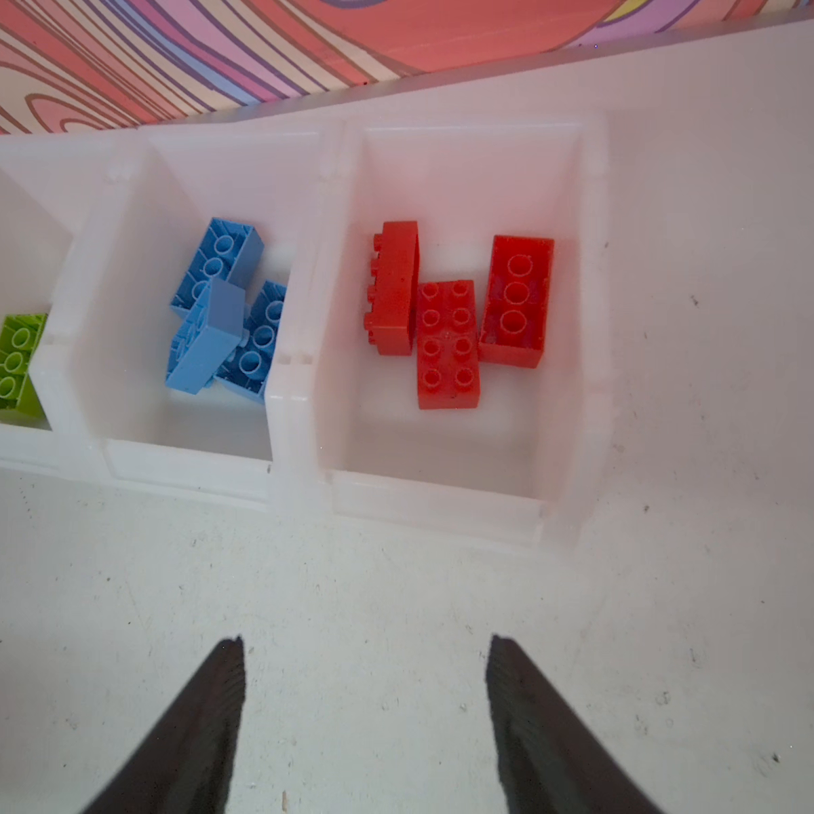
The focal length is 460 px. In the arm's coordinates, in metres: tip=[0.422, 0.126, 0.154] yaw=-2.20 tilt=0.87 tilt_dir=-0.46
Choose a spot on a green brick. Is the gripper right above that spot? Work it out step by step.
Green brick: pixel (7, 402)
Going straight down, the gripper lands at: (413, 626)
Gap right in the picture ~ -0.252 m
Gap up in the picture ~ 0.123 m
Picture right, in the arm's axes = (cos(yaw), sin(yaw)) = (cos(-2.20), sin(-2.20)) = (-0.589, -0.808)
Picture up, in the arm's axes = (-sin(yaw), cos(yaw)) = (0.808, -0.589)
Move = gap right * picture right + gap up * picture up = -0.252 * (-0.589, -0.808) + 0.123 * (0.808, -0.589) = (0.248, 0.131) m
New position = tip + move = (0.422, 0.126) + (0.248, 0.131) = (0.670, 0.257) m
Distance to move = sqrt(0.248**2 + 0.131**2) = 0.280 m
Lined up (within 0.02 m)? 0.280 >= 0.02, so no
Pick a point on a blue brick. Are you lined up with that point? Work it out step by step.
Blue brick: pixel (228, 252)
Going straight down, the gripper lands at: (413, 626)
Gap right in the picture ~ -0.102 m
Gap up in the picture ~ 0.201 m
Picture right, in the arm's axes = (cos(yaw), sin(yaw)) = (cos(-2.20), sin(-2.20)) = (-0.589, -0.808)
Picture up, in the arm's axes = (-sin(yaw), cos(yaw)) = (0.808, -0.589)
Move = gap right * picture right + gap up * picture up = -0.102 * (-0.589, -0.808) + 0.201 * (0.808, -0.589) = (0.222, -0.036) m
New position = tip + move = (0.422, 0.126) + (0.222, -0.036) = (0.644, 0.090) m
Distance to move = sqrt(0.222**2 + (-0.036)**2) = 0.225 m
Lined up (within 0.02 m)? 0.225 >= 0.02, so no
